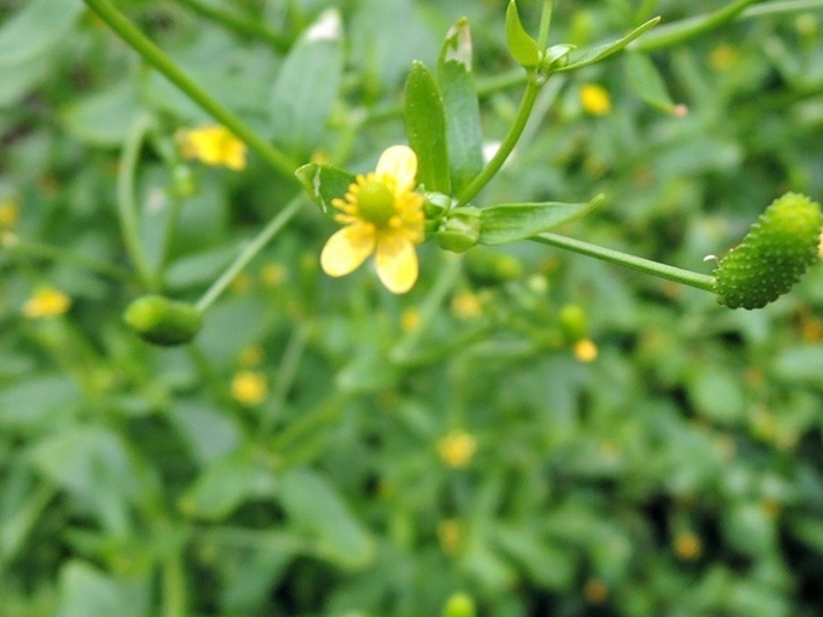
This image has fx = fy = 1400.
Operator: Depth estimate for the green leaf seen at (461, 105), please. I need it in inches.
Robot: 3.7 in
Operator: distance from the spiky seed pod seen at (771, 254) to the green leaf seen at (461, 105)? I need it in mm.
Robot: 23 mm
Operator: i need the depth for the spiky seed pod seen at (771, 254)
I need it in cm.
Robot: 8.4 cm
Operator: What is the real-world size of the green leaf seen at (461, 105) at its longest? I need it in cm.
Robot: 1.1 cm
